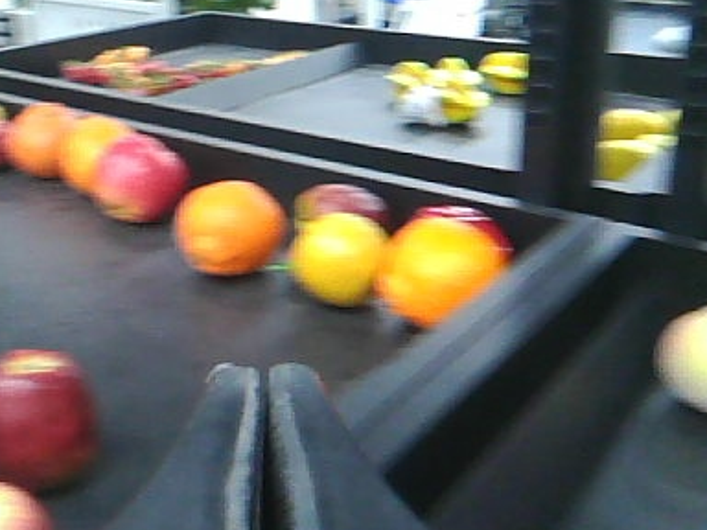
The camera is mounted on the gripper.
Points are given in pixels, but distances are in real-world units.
Can you estimate how far pixel (48, 363) is from pixel (238, 140)? Tell me briefly.

Roughly 65.2cm in a straight line.

Identify the one closer to the camera: pixel (238, 140) or pixel (267, 328). Tell me briefly.

That's pixel (267, 328).

Is it more than 44cm from the camera to pixel (148, 278)? Yes or no?

Yes.

Give the depth of pixel (269, 449) relative to the camera. Tell me briefly.

Around 10.0cm.

Tell me the distance from the viewpoint to pixel (48, 363). Tell me briefly.

It's 54.5cm away.

Please determine how far apart pixel (269, 449) and pixel (394, 508) are. Tell me briefly.

They're about 1.9cm apart.

